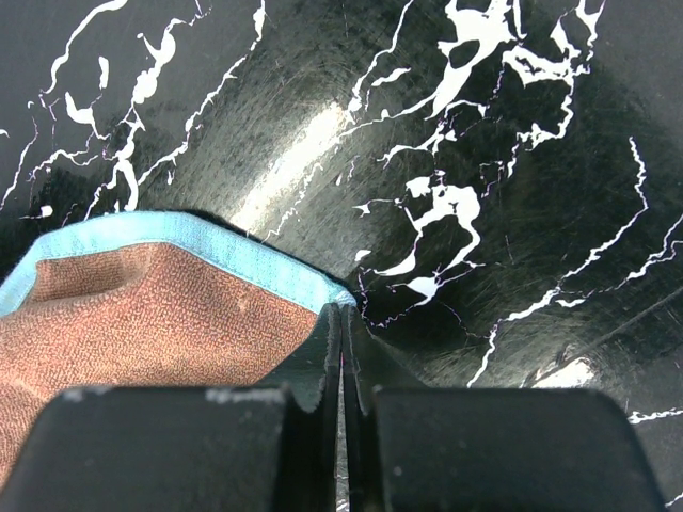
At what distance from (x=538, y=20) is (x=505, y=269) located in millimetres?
73

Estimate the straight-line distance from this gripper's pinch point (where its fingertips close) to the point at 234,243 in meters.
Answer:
0.049

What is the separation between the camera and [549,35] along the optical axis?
11.8 cm

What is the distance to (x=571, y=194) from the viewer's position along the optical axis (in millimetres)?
125

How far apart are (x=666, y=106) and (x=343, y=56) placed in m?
0.095

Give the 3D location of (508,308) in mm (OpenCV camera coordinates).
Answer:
(54, 16, 138)

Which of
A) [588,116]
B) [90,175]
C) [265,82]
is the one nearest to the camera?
[588,116]

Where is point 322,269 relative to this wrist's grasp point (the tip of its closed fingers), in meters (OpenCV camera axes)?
(-0.007, -0.016, 0.004)

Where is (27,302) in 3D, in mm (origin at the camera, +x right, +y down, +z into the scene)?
(-145, 19, 188)

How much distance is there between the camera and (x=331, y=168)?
144 mm

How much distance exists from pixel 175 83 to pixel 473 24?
0.105 metres

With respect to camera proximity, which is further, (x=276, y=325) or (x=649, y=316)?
(x=276, y=325)

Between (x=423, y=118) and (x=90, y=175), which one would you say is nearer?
(x=423, y=118)

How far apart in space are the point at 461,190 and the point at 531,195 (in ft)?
0.070

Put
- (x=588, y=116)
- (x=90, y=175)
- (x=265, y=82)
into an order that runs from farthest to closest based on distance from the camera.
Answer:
1. (x=90, y=175)
2. (x=265, y=82)
3. (x=588, y=116)

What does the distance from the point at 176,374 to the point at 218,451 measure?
0.507 feet

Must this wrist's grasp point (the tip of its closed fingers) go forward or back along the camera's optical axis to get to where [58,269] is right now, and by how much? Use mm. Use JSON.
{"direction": "forward", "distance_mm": 27}

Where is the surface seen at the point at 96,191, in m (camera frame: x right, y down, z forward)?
(-0.104, -0.029, 0.174)

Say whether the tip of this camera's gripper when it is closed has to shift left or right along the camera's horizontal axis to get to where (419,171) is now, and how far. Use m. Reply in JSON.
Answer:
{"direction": "right", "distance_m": 0.026}

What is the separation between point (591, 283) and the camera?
12.9 cm

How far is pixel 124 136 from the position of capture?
0.164 m

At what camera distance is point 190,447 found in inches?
1.23

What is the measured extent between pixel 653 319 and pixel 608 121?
62 mm

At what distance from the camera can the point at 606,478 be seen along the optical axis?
0.030 m

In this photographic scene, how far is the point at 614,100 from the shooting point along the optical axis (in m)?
0.117

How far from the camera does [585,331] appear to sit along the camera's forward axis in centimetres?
13.3
